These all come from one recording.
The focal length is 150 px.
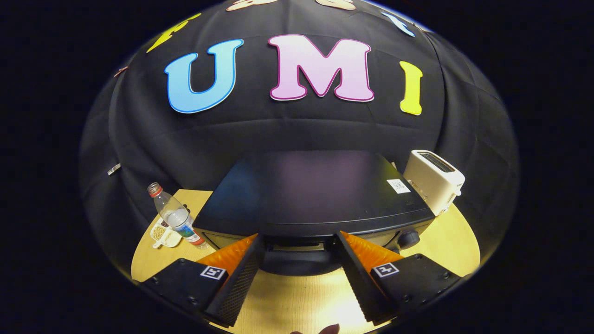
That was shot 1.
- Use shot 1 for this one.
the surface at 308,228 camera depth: 6 inches
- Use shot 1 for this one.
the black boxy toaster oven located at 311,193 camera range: 8 inches
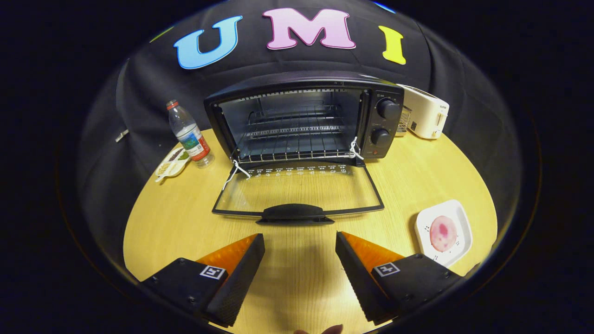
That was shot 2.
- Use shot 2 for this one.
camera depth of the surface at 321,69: 18 inches
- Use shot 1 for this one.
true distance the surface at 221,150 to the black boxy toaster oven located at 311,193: 17 inches
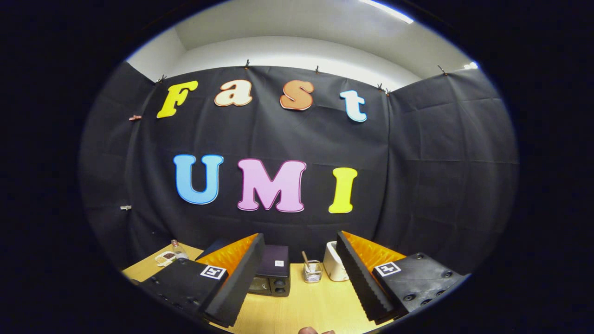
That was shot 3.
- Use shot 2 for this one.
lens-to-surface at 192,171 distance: 15 inches
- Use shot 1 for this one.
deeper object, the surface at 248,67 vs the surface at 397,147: the surface at 397,147
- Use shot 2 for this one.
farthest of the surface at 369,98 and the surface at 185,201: the surface at 185,201
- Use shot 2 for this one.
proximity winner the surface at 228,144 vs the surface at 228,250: the surface at 228,250
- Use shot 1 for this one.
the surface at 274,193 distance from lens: 8 inches
